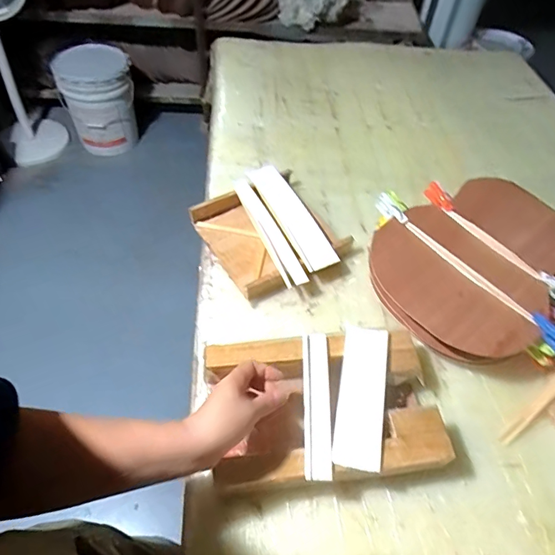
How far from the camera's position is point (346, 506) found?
1.649 ft

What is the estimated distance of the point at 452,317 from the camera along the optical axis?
0.586 meters

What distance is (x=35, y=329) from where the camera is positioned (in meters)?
1.753

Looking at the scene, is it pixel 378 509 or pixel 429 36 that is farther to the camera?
pixel 429 36

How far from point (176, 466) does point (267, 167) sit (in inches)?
22.15

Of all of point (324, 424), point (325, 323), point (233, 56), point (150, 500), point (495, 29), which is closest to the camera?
point (324, 424)

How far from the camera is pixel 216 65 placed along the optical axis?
1042 mm

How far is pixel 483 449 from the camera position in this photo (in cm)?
55.5

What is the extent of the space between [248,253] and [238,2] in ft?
4.734

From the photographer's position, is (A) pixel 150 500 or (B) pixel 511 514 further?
(A) pixel 150 500

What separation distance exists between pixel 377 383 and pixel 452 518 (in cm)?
17.3

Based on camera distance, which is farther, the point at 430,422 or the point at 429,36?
the point at 429,36

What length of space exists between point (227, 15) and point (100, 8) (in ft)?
1.769

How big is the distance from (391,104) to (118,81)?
3.950ft

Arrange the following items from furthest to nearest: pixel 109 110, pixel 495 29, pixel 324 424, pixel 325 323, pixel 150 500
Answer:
pixel 495 29, pixel 109 110, pixel 150 500, pixel 325 323, pixel 324 424

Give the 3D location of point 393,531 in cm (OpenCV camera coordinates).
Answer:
(13.1, 28.5, 49.0)

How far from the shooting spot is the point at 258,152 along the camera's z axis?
89.5 cm

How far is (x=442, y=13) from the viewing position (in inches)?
72.09

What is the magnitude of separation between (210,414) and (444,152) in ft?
2.463

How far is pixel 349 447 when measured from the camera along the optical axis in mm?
486

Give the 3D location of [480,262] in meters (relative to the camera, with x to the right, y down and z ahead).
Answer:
(0.294, -0.022, 0.633)

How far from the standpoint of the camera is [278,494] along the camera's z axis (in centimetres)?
50.6

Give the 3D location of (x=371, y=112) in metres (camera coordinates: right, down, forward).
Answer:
(0.208, -0.368, 0.971)
